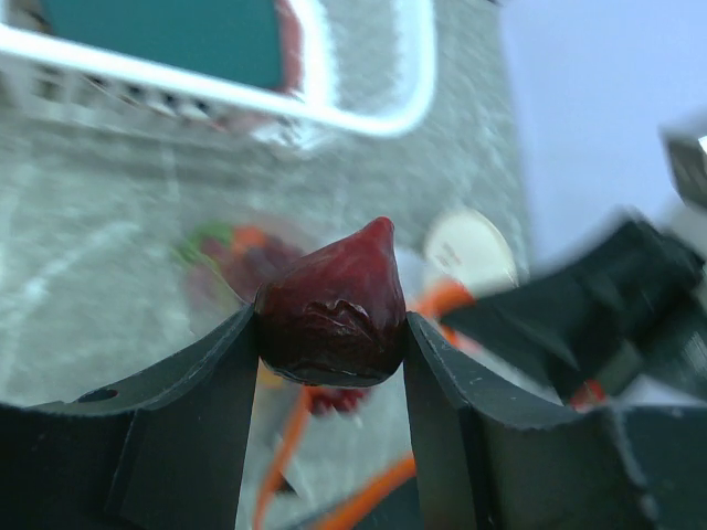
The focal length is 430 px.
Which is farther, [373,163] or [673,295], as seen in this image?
[373,163]

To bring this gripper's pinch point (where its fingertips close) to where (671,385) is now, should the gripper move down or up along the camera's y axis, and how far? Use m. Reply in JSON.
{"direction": "down", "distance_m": 0.043}

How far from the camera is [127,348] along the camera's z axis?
36.3 centimetres

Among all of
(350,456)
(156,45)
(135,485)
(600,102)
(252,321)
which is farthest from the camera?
(600,102)

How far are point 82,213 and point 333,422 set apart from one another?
0.320 metres

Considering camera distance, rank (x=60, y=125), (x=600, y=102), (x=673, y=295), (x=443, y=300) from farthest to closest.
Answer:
(x=600, y=102) > (x=60, y=125) > (x=443, y=300) > (x=673, y=295)

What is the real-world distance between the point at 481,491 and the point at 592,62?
81.1 centimetres

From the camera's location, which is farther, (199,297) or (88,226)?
(199,297)

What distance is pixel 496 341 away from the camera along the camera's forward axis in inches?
9.75

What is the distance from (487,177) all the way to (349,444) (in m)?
0.472

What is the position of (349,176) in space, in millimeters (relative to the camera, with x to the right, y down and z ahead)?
(-3, -113, 532)

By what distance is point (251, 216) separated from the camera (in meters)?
0.446

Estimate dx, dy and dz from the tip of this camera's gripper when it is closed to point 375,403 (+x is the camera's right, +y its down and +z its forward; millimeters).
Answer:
(33, 144, 366)

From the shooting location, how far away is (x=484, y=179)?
70.3cm

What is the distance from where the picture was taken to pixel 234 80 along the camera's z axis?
354 mm

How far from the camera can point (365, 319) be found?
12.4 cm

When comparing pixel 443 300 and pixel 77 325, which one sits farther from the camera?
pixel 77 325

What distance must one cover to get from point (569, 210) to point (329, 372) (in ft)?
2.434

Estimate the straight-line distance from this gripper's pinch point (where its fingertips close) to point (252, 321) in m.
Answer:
0.030

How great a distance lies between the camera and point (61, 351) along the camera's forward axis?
1.098 feet

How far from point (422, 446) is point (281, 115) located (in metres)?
0.248

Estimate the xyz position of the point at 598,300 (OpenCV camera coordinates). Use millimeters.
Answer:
(126, 17, 220)

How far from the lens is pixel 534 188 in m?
0.793

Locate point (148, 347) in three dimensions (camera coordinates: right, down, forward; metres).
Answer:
(-0.176, 0.069, 0.373)

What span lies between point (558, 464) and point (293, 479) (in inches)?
17.63

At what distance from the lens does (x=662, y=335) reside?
0.689 ft

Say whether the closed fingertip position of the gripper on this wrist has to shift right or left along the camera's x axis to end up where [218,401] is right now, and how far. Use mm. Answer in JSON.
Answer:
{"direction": "left", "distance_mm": 25}
